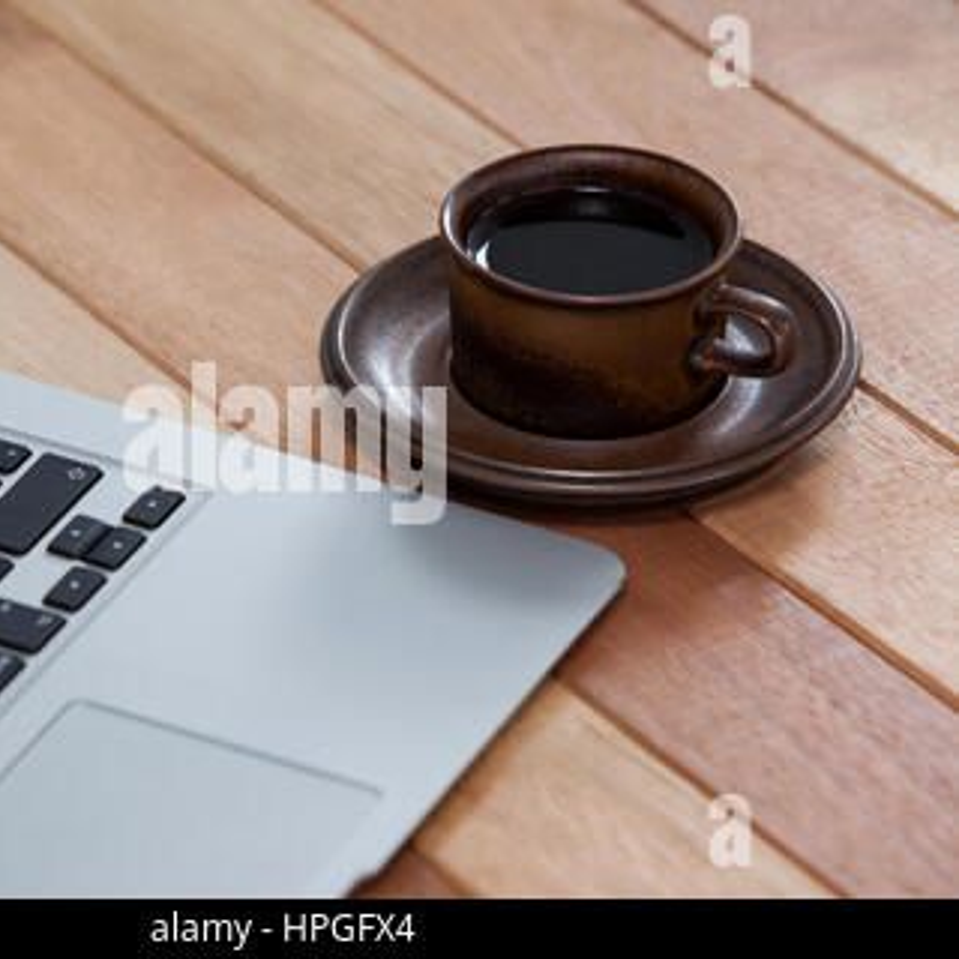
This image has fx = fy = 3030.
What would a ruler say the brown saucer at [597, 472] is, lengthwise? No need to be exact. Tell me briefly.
Maybe 13 centimeters.
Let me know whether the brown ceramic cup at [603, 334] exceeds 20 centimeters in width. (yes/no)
no
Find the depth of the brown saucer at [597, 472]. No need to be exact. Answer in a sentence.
It's roughly 74 centimeters from the lens.
